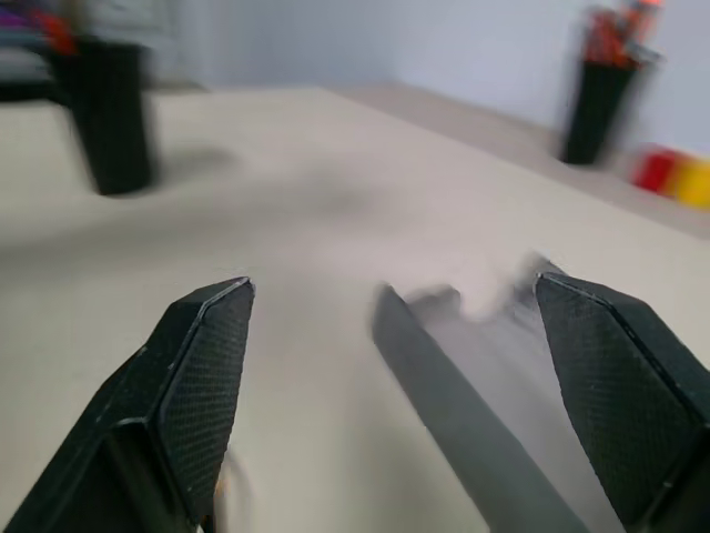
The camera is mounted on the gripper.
Q1. depth from camera for pixel (x=679, y=460)
Measure in millimeters.
A1. about 58 millimetres

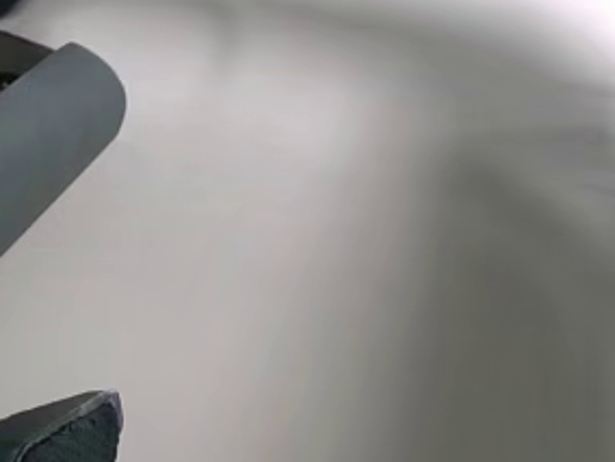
Q2. depth from camera for pixel (x=362, y=144)
Measure in millimeters.
A2. about 292 millimetres

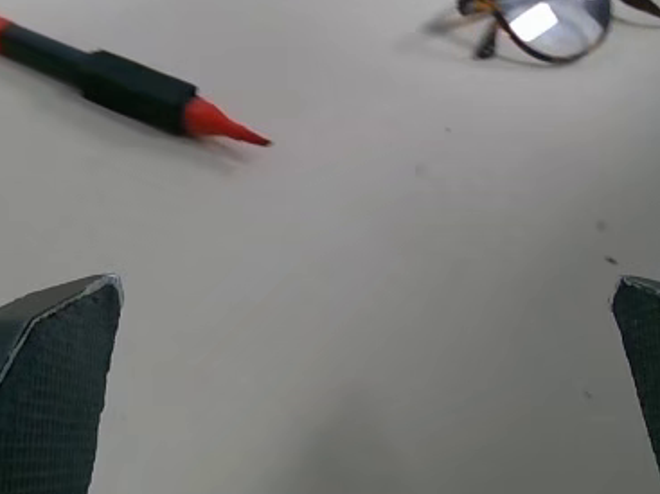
Q3. depth from camera for pixel (x=205, y=130)
Measure in millimeters.
A3. about 201 millimetres

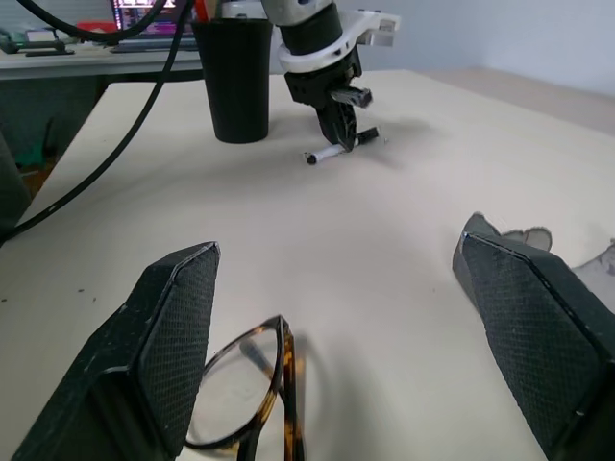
Q4. depth from camera for pixel (x=239, y=90)
Measure in millimeters.
A4. about 363 millimetres

